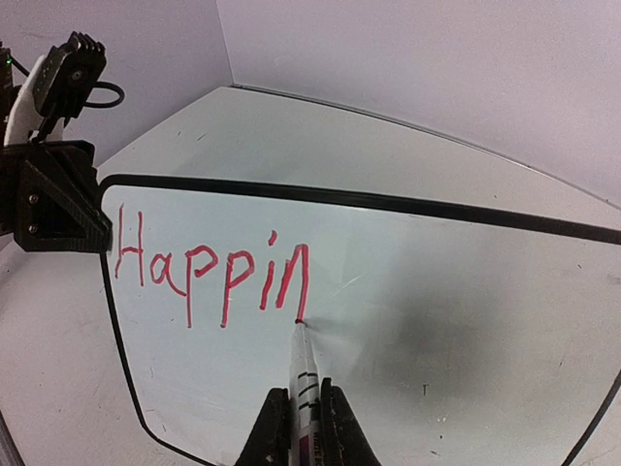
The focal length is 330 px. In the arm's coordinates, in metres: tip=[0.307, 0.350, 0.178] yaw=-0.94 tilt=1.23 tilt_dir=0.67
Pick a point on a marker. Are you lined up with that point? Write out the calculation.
Marker: pixel (307, 453)
Where the gripper would land, going straight down: (330, 457)
Error right in the image ≈ 0.002 m
Error up in the image ≈ -0.020 m
Image right, in the arm's axes = (cos(yaw), sin(yaw)) = (cos(-0.94), sin(-0.94)) = (0.590, -0.808)
Image up, in the arm's axes = (-sin(yaw), cos(yaw)) = (0.808, 0.590)
Move = error right * image right + error up * image up = 0.002 * (0.590, -0.808) + (-0.020) * (0.808, 0.590) = (-0.015, -0.013) m
Goal = tip + move = (0.307, 0.350) + (-0.015, -0.013) = (0.292, 0.337) m
Length of the move = sqrt((-0.015)^2 + (-0.013)^2) = 0.01985 m
Lined up (within 0.02 m)? 0.01985 < 0.02, so yes
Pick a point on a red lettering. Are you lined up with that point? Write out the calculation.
Red lettering: pixel (229, 283)
Where the gripper would land, going straight down: (330, 457)
Error right in the image ≈ -0.039 m
Error up in the image ≈ 0.061 m
Image right, in the arm's axes = (cos(yaw), sin(yaw)) = (cos(-0.94), sin(-0.94)) = (0.590, -0.808)
Image up, in the arm's axes = (-sin(yaw), cos(yaw)) = (0.808, 0.590)
Move = error right * image right + error up * image up = -0.039 * (0.590, -0.808) + 0.061 * (0.808, 0.590) = (0.026, 0.068) m
Goal = tip + move = (0.307, 0.350) + (0.026, 0.068) = (0.333, 0.418) m
Length of the move = sqrt(0.026^2 + 0.068^2) = 0.073 m
Lined up (within 0.02 m)? 0.073 >= 0.02, so no
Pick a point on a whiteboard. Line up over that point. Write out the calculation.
Whiteboard: pixel (467, 335)
Where the gripper would land, going straight down: (330, 457)
Error right in the image ≈ 0.063 m
Error up in the image ≈ 0.026 m
Image right, in the arm's axes = (cos(yaw), sin(yaw)) = (cos(-0.94), sin(-0.94)) = (0.590, -0.808)
Image up, in the arm's axes = (-sin(yaw), cos(yaw)) = (0.808, 0.590)
Move = error right * image right + error up * image up = 0.063 * (0.590, -0.808) + 0.026 * (0.808, 0.590) = (0.058, -0.036) m
Goal = tip + move = (0.307, 0.350) + (0.058, -0.036) = (0.365, 0.314) m
Length of the move = sqrt(0.058^2 + (-0.036)^2) = 0.068 m
Lined up before the move (within 0.02 m)? 0.068 >= 0.02, so no
